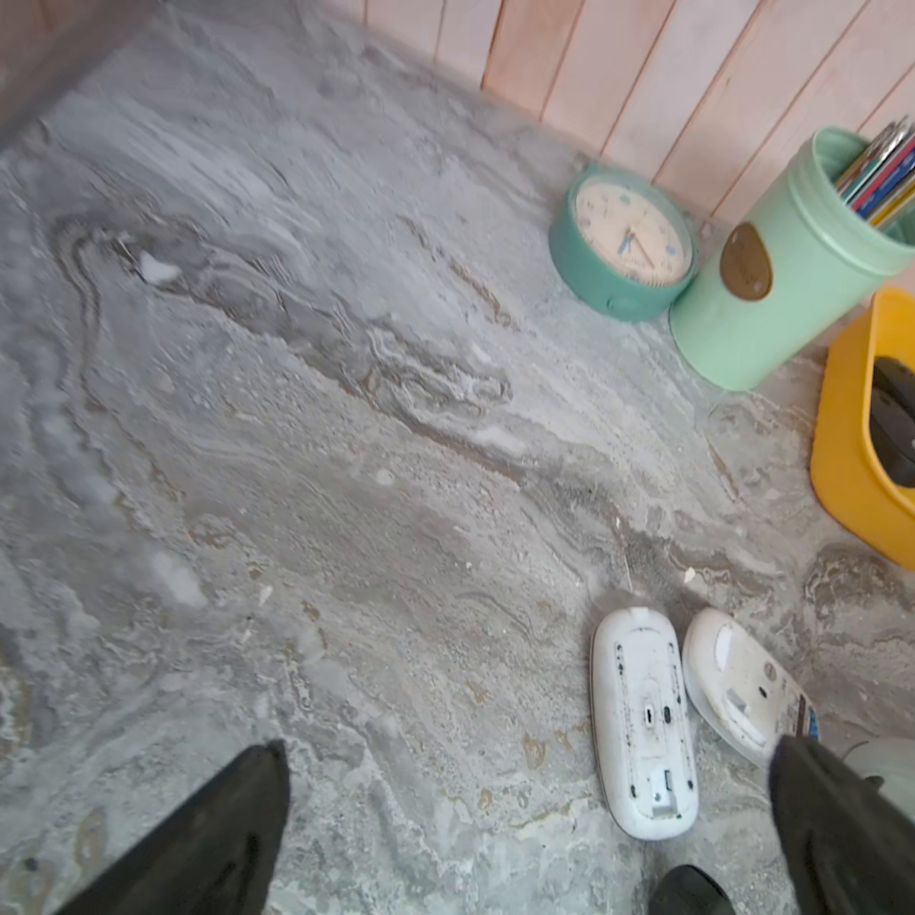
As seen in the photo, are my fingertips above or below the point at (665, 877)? Above
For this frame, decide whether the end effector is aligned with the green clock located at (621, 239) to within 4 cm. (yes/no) No
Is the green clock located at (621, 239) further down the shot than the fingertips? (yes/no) No
